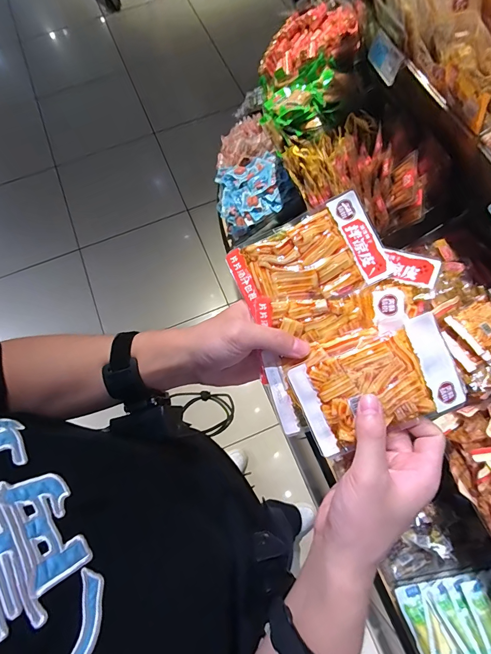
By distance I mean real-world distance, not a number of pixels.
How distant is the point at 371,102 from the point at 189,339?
0.735m

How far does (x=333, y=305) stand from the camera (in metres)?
0.288

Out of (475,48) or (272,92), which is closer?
(475,48)

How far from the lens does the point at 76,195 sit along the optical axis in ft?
6.656

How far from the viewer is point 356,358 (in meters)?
0.273

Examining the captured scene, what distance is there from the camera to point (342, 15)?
2.734ft

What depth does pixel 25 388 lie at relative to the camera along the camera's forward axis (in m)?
0.316

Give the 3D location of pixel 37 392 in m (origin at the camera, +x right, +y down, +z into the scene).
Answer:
(-0.194, 0.062, 0.319)

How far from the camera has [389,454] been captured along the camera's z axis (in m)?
0.287

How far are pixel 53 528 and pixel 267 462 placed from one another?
1269 millimetres

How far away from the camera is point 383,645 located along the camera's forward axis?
4.044 feet

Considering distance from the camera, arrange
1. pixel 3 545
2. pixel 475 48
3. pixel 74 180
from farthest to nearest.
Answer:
pixel 74 180 > pixel 475 48 > pixel 3 545

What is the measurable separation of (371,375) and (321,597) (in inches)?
6.46

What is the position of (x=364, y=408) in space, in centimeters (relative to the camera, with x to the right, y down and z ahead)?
(9.2, 6.3, 26.4)

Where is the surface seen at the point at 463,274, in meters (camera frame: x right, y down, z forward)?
(0.387, -0.093, 0.608)

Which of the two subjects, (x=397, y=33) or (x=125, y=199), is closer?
(x=397, y=33)

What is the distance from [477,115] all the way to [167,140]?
78.42 inches

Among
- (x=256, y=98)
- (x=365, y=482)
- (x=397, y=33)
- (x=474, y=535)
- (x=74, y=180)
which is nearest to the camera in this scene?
(x=365, y=482)

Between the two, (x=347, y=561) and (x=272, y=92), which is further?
(x=272, y=92)

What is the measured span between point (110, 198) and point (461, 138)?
2038mm

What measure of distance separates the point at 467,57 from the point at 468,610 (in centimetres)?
94.6

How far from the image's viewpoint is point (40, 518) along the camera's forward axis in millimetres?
213

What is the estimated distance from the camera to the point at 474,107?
0.459m
